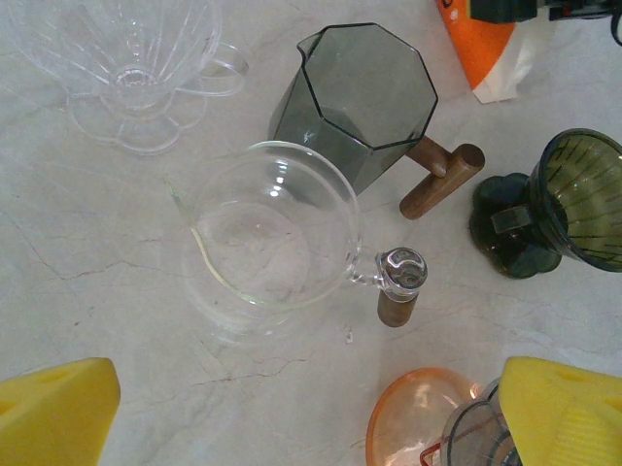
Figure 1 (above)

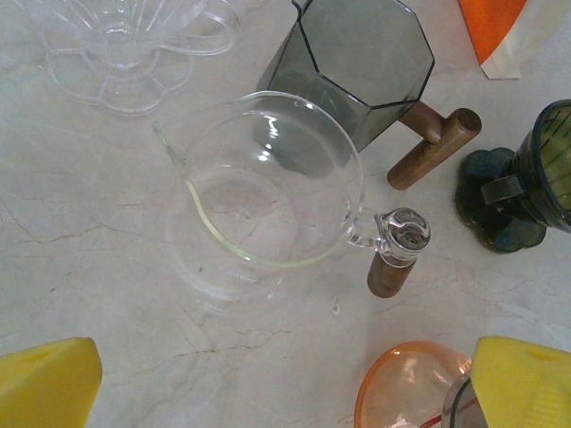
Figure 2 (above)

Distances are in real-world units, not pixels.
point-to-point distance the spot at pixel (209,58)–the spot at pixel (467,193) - 23.3 centimeters.
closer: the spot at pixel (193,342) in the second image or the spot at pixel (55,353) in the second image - The spot at pixel (55,353) in the second image.
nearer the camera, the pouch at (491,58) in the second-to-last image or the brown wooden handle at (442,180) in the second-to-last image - The brown wooden handle.
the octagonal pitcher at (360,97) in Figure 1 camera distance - 21.2 centimeters.
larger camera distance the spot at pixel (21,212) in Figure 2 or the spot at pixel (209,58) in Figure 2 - The spot at pixel (209,58) in Figure 2.
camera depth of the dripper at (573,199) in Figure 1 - 31.4 centimeters.
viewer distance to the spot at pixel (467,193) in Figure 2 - 30.9 centimeters.
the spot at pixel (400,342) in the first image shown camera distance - 28.5 centimeters.
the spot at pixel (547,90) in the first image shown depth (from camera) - 39.8 centimeters.
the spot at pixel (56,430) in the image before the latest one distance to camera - 7.1 centimeters.
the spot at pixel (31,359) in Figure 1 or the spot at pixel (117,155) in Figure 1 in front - The spot at pixel (31,359) in Figure 1.
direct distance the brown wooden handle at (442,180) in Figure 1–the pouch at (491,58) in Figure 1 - 17.9 centimeters.
